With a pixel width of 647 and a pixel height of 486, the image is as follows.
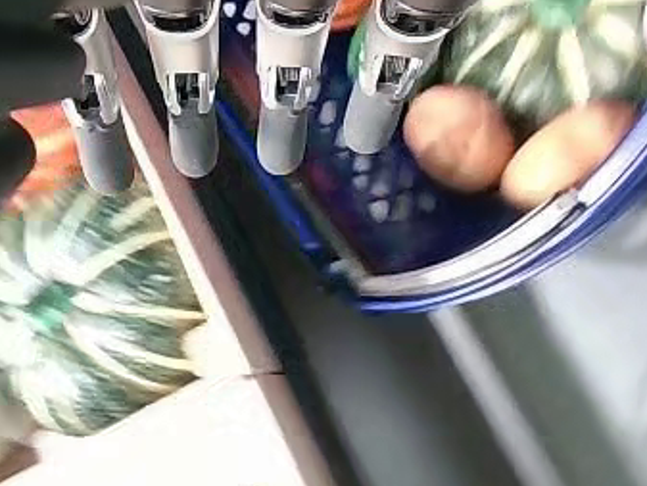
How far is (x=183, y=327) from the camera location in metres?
0.443

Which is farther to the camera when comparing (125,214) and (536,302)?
(536,302)

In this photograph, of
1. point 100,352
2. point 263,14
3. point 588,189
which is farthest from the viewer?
point 100,352

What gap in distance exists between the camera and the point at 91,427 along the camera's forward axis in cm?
44.8

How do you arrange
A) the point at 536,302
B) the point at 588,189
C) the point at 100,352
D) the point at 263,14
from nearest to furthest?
1. the point at 263,14
2. the point at 588,189
3. the point at 100,352
4. the point at 536,302

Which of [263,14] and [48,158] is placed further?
[48,158]

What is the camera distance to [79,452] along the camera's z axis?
45.1 centimetres

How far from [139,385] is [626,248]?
54.6 centimetres

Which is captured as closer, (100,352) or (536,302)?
(100,352)

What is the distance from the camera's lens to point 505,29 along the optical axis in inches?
21.57

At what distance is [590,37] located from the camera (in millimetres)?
521

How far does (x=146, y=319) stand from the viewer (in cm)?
43.8

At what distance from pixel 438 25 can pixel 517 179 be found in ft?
1.262

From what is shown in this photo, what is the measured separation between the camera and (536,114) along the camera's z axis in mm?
535

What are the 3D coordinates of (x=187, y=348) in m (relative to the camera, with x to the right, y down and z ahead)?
(-0.101, 0.078, 0.438)

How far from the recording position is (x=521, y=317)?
79.6cm

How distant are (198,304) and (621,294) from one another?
50.2cm

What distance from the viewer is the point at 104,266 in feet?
1.472

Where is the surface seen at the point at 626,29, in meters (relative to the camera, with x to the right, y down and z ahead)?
(0.218, -0.153, 0.506)

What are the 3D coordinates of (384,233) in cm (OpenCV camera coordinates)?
(4.6, -0.6, 48.5)

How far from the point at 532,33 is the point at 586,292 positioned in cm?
33.5

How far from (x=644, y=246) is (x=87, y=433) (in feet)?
1.955

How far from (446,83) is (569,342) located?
37.8 centimetres
